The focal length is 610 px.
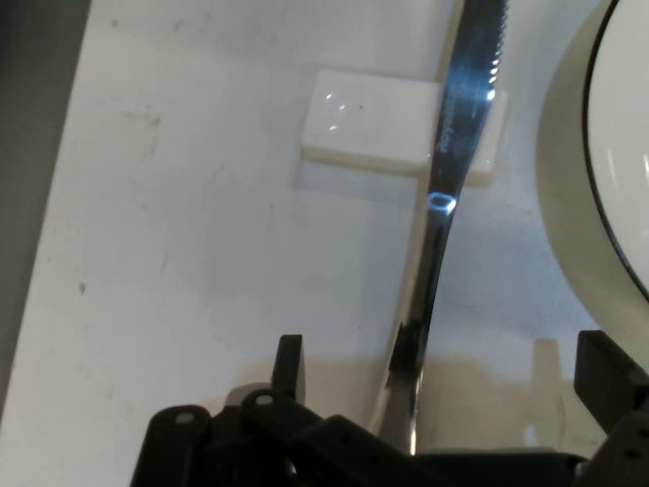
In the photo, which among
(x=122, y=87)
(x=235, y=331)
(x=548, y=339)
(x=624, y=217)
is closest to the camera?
(x=624, y=217)

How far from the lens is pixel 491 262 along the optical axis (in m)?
0.228

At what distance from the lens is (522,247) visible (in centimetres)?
22.6

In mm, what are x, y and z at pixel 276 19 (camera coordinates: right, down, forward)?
(-20, -93, 258)

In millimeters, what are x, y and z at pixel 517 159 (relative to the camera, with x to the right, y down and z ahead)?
(72, -31, 230)

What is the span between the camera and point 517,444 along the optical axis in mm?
218

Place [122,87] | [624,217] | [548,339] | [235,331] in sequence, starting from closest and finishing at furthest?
1. [624,217]
2. [548,339]
3. [235,331]
4. [122,87]

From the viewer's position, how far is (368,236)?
0.785 feet

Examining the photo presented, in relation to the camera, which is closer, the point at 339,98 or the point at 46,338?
the point at 339,98

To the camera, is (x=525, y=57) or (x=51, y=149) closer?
(x=525, y=57)

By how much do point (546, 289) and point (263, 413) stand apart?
0.138 m

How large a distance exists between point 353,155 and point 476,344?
0.084m

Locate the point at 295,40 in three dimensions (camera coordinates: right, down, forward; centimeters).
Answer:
(-1.2, -8.4, 25.5)

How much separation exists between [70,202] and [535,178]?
0.193 metres

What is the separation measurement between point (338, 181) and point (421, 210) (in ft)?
0.116

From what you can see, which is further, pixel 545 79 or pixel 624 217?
pixel 545 79

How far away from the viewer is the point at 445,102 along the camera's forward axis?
0.738ft

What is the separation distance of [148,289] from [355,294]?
0.287 feet

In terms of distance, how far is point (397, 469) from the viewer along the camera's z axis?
97 mm

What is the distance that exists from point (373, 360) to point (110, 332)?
0.111 m

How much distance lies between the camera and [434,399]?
0.226 metres

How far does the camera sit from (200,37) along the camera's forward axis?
264 millimetres

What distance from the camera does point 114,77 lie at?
271 millimetres
